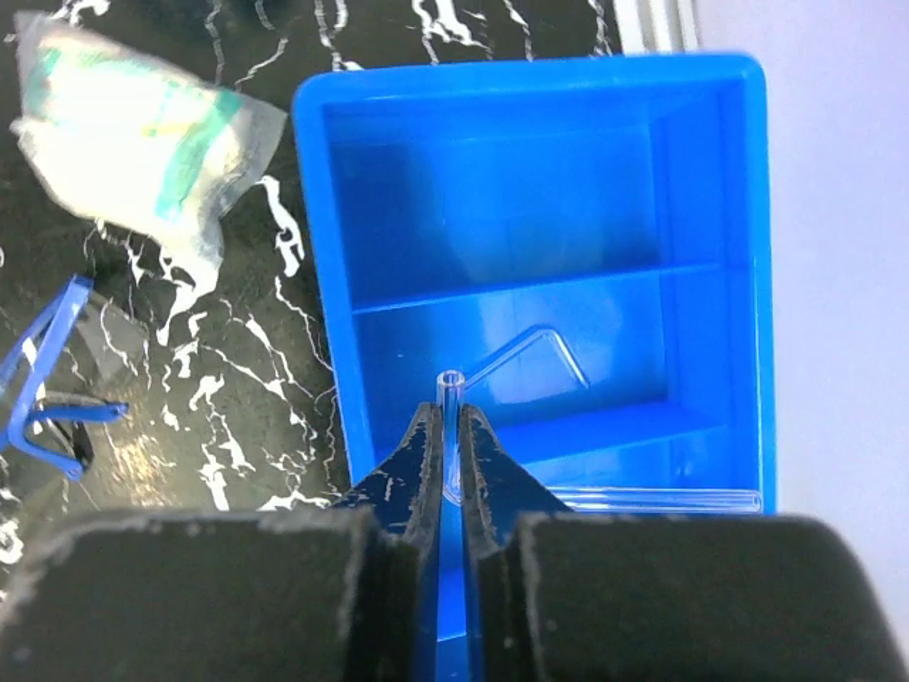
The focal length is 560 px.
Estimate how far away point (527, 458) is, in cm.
28.5
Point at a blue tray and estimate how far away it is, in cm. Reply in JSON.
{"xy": [526, 68], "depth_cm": 22.0}
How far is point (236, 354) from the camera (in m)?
0.294
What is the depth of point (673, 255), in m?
0.310
